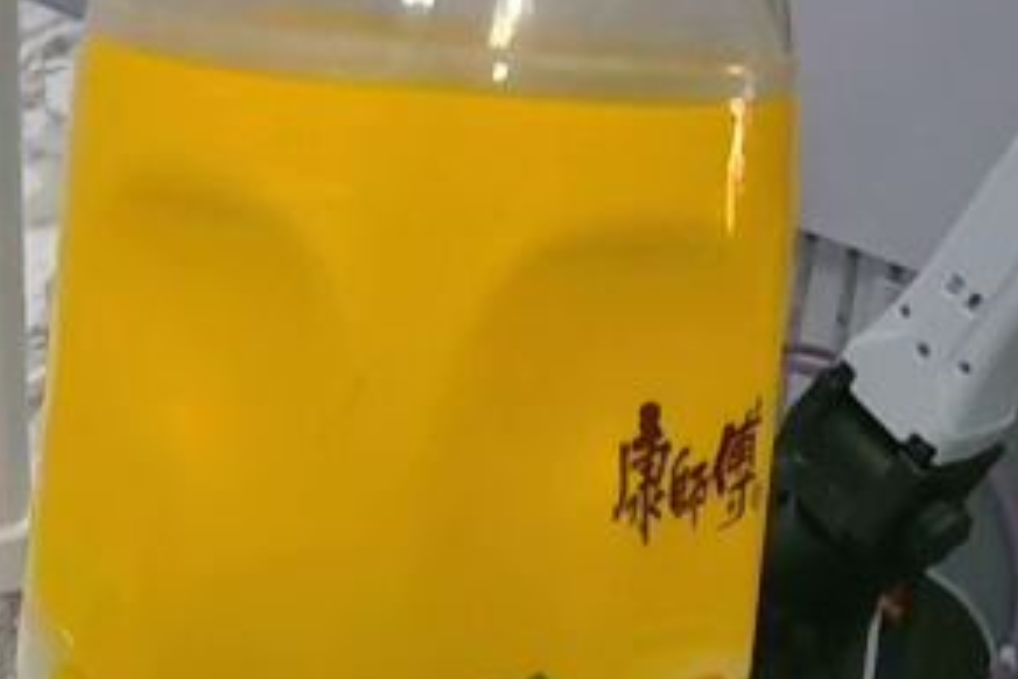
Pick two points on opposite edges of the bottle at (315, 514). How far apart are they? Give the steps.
Real size ≈ 4.7 cm
Endpoints: (43, 489), (757, 556)
Apparent size = √((757 − 43)² + (556 − 489)²) = 717 px
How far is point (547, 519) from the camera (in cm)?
8.0
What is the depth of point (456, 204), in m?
0.07
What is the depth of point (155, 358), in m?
0.08
